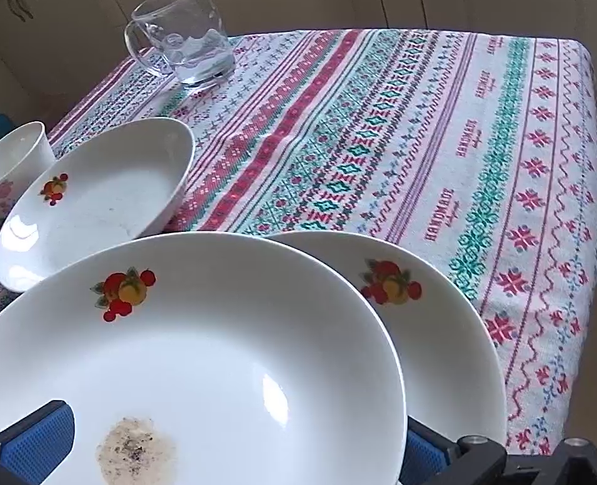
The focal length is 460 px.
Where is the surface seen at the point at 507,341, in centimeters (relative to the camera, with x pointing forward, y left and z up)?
(19.2, -9.6, -4.1)

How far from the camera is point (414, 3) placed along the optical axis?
84.0 cm

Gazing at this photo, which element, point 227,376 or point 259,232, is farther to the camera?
point 259,232

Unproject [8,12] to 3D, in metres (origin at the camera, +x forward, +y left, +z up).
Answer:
(1.318, 1.011, 0.896)

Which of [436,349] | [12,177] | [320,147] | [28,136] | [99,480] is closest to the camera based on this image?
[99,480]

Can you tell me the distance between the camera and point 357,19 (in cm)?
92.9

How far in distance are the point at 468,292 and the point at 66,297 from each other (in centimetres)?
18.4

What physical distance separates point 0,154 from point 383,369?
0.47m

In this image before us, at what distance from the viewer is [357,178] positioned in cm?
29.3

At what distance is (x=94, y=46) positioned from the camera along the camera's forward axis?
1.34m

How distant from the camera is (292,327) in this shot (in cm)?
15.6

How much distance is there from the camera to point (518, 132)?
0.28 metres

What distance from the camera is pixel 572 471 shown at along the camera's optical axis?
77mm

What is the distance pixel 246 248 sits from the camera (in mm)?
167

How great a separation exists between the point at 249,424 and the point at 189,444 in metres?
0.02

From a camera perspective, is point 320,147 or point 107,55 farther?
point 107,55

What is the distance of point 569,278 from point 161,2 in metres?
0.43

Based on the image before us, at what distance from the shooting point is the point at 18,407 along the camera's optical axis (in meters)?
0.15

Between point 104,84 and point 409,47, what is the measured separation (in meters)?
0.40

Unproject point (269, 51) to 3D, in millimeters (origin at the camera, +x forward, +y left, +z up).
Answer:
(454, 25, 199)

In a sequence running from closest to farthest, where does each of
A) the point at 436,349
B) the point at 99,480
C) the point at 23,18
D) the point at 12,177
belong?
the point at 99,480 → the point at 436,349 → the point at 12,177 → the point at 23,18

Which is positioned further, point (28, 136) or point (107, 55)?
point (107, 55)

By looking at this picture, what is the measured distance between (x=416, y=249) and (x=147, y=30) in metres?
0.33
